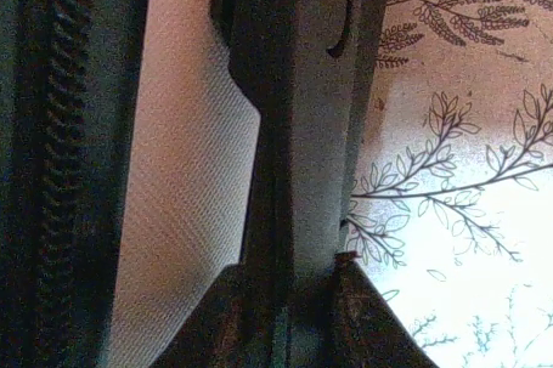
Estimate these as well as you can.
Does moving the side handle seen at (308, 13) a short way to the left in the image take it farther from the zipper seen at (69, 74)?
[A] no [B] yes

A

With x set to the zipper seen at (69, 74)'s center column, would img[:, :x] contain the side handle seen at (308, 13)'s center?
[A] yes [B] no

B

